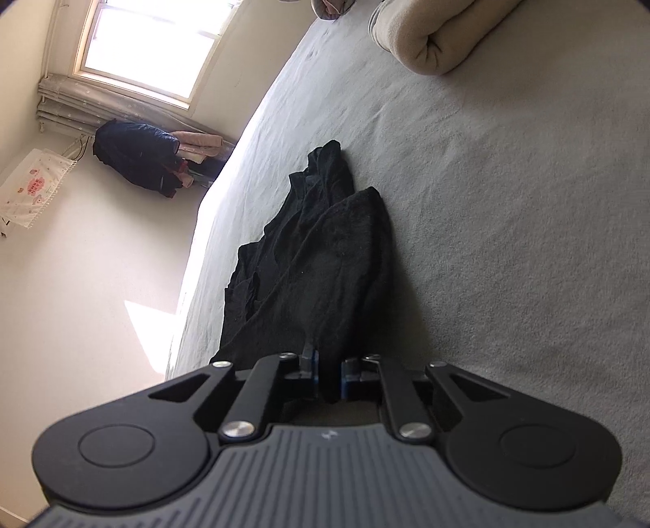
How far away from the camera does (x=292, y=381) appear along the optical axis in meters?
0.093

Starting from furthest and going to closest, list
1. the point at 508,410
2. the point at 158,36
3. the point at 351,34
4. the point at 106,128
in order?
the point at 106,128 → the point at 158,36 → the point at 351,34 → the point at 508,410

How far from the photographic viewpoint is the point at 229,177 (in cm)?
116.6

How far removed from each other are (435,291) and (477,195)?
2.24 inches

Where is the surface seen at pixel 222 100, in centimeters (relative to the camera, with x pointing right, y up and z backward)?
(-87.5, 141.6, -213.8)

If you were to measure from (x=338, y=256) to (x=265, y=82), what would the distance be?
2433 millimetres

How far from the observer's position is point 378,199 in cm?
19.8

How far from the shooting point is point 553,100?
0.345 feet

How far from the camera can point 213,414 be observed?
2.63 inches

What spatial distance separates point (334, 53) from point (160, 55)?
236.3 centimetres

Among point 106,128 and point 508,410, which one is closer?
point 508,410

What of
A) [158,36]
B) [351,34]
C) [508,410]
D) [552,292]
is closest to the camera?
[508,410]

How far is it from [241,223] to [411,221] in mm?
532

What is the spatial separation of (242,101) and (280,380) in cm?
260.8

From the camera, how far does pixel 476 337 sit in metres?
0.123

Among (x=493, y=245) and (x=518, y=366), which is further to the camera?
(x=493, y=245)

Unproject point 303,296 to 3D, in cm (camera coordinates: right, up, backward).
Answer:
(-1.5, -1.8, -19.4)

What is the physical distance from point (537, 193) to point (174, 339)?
135.1 cm

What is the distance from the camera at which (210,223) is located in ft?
3.925

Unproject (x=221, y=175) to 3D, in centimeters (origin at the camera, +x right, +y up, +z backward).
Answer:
(-56.5, 50.4, -150.0)

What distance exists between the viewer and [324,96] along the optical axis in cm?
43.2

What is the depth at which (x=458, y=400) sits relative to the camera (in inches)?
2.46

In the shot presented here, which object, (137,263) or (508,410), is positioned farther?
(137,263)
